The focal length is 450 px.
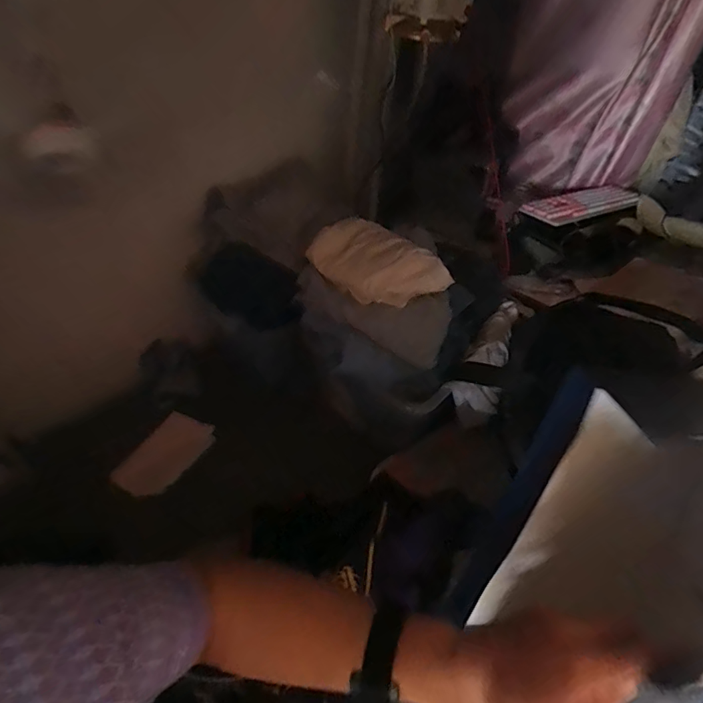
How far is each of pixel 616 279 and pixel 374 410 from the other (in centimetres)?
69.7

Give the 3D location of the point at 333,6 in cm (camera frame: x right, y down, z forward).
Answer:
(-3.4, -64.6, 84.2)

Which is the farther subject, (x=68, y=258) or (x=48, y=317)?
(x=48, y=317)

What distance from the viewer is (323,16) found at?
0.856 m

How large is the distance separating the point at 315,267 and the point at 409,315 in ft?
0.642

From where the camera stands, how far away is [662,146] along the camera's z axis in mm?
1653

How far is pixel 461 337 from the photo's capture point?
2.720 feet

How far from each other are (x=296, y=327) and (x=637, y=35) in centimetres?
115.4

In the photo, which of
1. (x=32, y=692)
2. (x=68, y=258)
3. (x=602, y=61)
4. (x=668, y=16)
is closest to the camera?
(x=32, y=692)

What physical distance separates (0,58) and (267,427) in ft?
2.199

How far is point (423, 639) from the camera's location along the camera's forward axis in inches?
13.17

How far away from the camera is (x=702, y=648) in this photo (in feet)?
0.875

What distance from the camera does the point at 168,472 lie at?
851mm

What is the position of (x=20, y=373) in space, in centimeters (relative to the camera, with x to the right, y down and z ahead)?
(-65.1, 4.4, 88.3)

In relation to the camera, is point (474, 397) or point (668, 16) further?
point (668, 16)

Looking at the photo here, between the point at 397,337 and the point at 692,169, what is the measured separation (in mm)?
2196

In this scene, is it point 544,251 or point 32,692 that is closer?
point 32,692

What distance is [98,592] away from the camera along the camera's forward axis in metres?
0.280

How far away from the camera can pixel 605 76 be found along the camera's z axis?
1.221 m

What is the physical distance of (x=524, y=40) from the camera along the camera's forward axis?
1.304 meters

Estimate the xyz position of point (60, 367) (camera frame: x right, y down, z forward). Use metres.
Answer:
(-0.598, 0.032, 0.924)

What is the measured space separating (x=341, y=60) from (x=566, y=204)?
69.2 centimetres

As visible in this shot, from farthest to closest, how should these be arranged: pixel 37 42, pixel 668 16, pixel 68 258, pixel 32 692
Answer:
pixel 668 16, pixel 68 258, pixel 37 42, pixel 32 692
